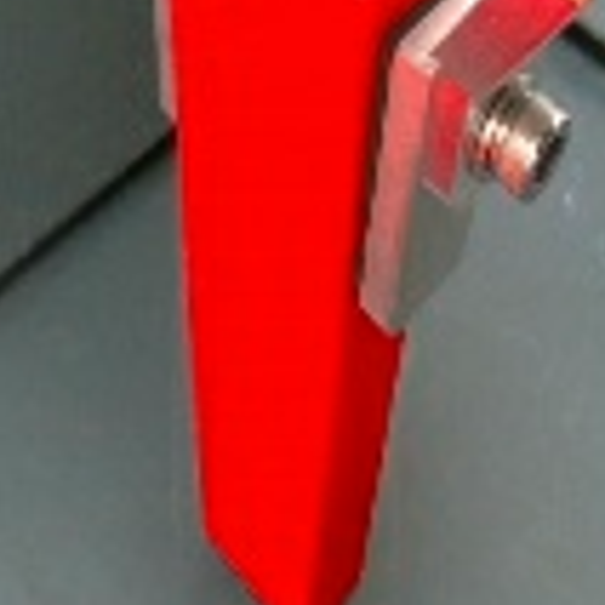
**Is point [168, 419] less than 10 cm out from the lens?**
no

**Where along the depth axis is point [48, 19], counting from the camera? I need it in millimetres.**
281 mm

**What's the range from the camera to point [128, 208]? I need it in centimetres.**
30.0 cm

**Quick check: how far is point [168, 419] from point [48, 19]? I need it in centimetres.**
10.4 cm

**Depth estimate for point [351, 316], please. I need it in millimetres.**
146 mm

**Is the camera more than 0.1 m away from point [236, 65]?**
yes

